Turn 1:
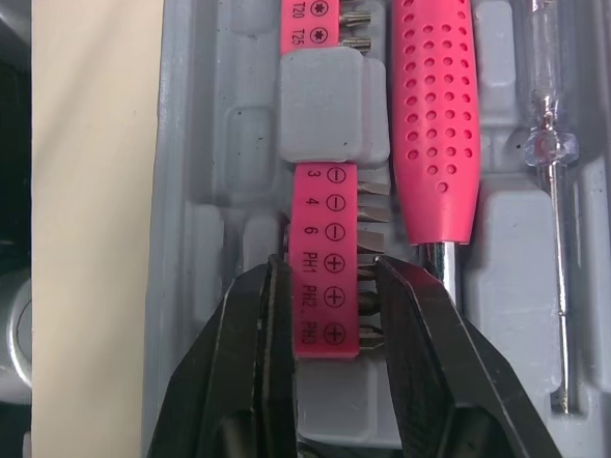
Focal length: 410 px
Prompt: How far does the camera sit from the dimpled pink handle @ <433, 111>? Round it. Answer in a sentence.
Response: The z-distance from the camera to the dimpled pink handle @ <433, 111> is 10 cm.

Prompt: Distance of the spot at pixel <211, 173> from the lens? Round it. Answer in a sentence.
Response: From where the picture was taken, the spot at pixel <211, 173> is about 11 cm away.

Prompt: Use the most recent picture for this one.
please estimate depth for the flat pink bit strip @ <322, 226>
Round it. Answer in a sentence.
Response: In camera coordinates, the flat pink bit strip @ <322, 226> has a depth of 10 cm.

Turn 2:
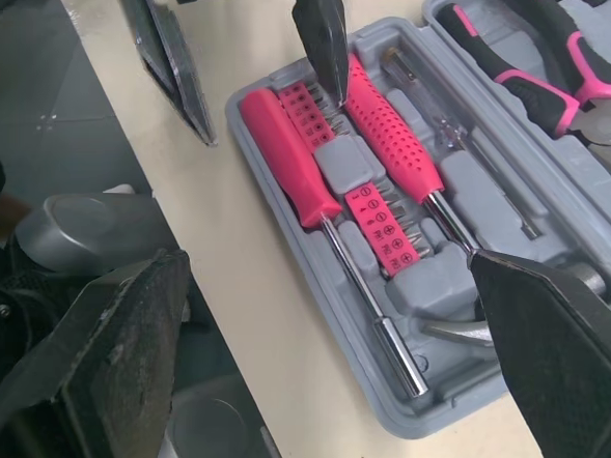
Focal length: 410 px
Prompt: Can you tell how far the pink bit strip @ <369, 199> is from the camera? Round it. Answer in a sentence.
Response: The camera is separated from the pink bit strip @ <369, 199> by 20 cm.

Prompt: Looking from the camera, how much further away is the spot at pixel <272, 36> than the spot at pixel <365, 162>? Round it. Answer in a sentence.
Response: Relative to the camera, the spot at pixel <272, 36> is deeper than the spot at pixel <365, 162> by 6 cm.

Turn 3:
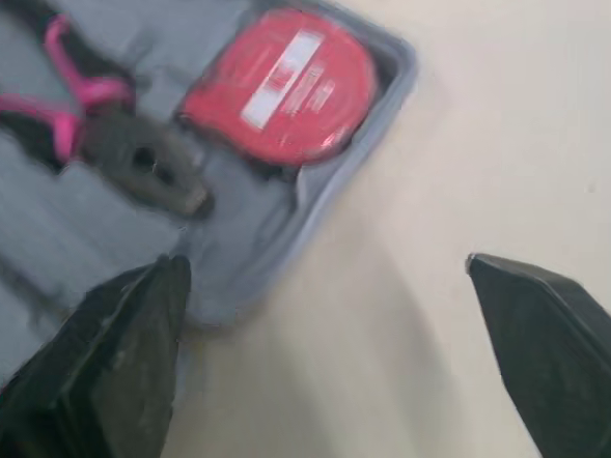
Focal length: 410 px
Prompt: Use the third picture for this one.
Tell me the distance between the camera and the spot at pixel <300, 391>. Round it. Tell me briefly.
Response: The depth of the spot at pixel <300, 391> is 13 cm.

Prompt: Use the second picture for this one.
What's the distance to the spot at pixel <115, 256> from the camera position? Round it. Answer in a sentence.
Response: The spot at pixel <115, 256> is at a depth of 38 cm.

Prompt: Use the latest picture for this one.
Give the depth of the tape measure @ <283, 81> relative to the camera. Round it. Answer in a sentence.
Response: From the lens, the tape measure @ <283, 81> is about 13 cm away.

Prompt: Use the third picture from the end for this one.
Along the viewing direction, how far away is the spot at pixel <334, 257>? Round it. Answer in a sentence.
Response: The photo places the spot at pixel <334, 257> at a depth of 10 cm.

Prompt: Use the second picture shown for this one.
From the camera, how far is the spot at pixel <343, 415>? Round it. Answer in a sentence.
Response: In camera coordinates, the spot at pixel <343, 415> has a depth of 18 cm.

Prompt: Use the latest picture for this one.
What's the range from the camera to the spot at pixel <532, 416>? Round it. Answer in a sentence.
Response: The spot at pixel <532, 416> lies at roughly 8 cm from the camera.

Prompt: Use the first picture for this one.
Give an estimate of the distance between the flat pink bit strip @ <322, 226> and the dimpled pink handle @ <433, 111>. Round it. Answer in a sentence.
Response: Going straight from the flat pink bit strip @ <322, 226> to the dimpled pink handle @ <433, 111> covers 4 cm.

